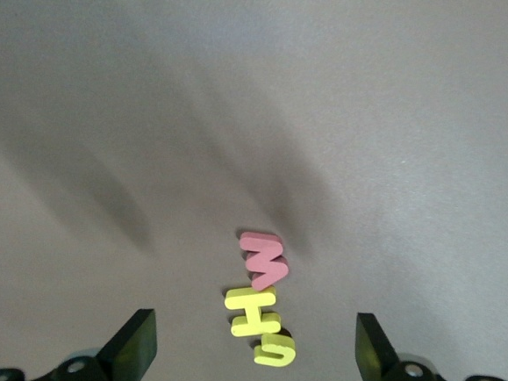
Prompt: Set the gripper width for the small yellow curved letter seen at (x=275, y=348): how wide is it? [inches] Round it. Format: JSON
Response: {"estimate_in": 1}

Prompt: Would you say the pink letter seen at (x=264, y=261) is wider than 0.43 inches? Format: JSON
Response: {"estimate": true}

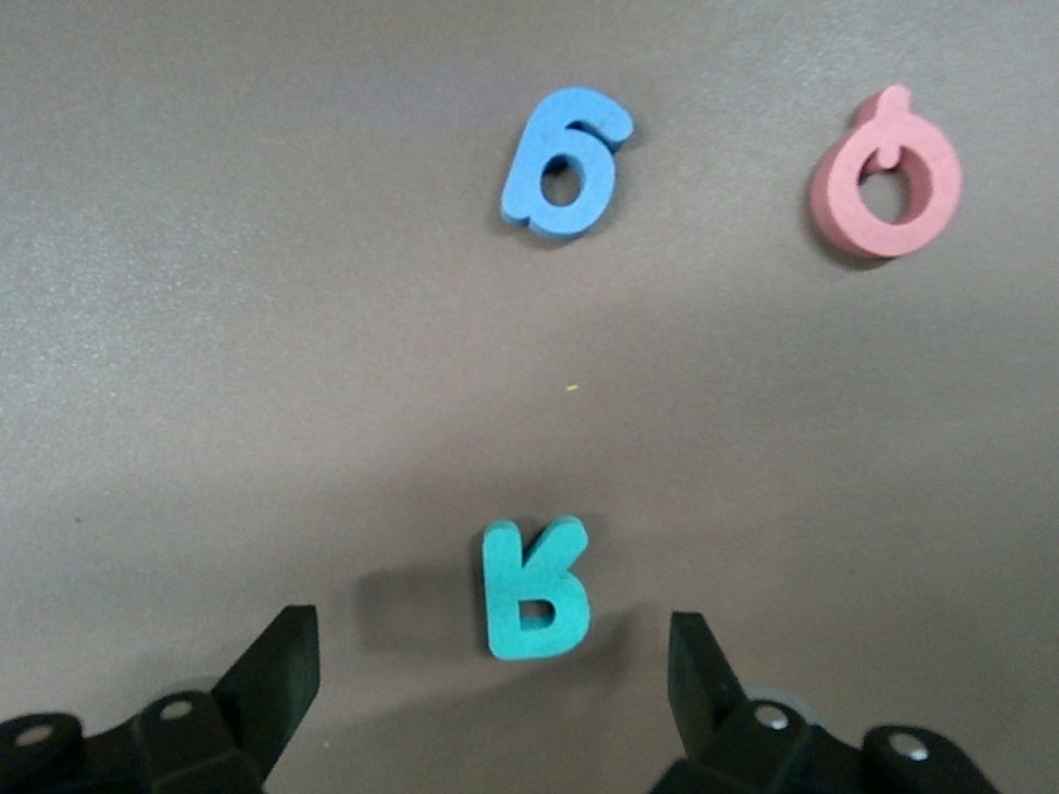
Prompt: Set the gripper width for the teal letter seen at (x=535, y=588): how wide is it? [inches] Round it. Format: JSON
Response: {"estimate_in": 1}

